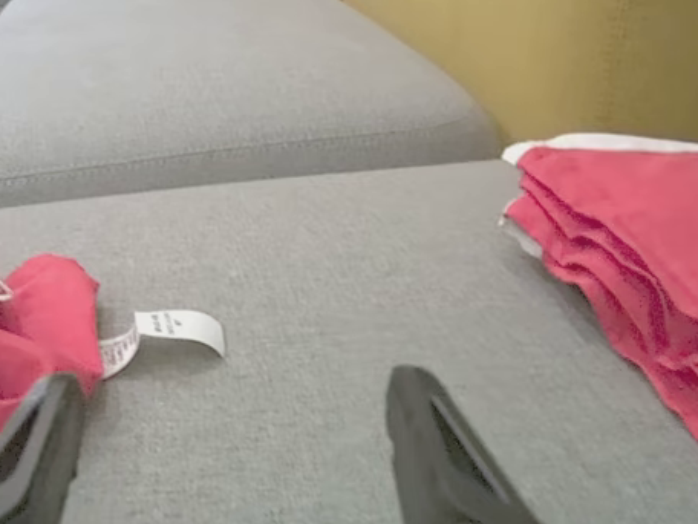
[request] distance from camera to point (135, 204)?
[1] 145.1 centimeters
[2] 270.2 centimeters
[3] 77.9 centimeters
[4] 41.8 centimeters
[reply] [4] 41.8 centimeters
[request] Which of point (368, 261) and point (450, 472) is at the front, depth-wise?
[1] point (368, 261)
[2] point (450, 472)
[reply] [2] point (450, 472)
[request] does point (112, 268) exceed 56 centimeters in distance from the camera
[1] Yes
[2] No
[reply] [2] No
[request] How far does the camera sit from point (163, 54)?
[1] 39.7 centimeters
[2] 75.9 centimeters
[3] 20.7 centimeters
[4] 10.8 centimeters
[reply] [2] 75.9 centimeters
[request] Find which of point (495, 523) and point (424, 14) lies farther from the camera.
[1] point (424, 14)
[2] point (495, 523)
[reply] [1] point (424, 14)
[request] What's the straight distance from point (368, 261) over to point (424, 14)?
[1] 72.3 centimeters
[2] 36.9 centimeters
[reply] [1] 72.3 centimeters
[request] Can you measure point (135, 204) to point (112, 268)?
[1] 19.7 centimeters
[2] 9.8 centimeters
[3] 39.4 centimeters
[reply] [2] 9.8 centimeters
[request] Determine the distance from point (495, 523) to point (163, 54).
[1] 112.6 centimeters
[2] 169.8 centimeters
[3] 74.7 centimeters
[4] 255.9 centimeters
[reply] [3] 74.7 centimeters
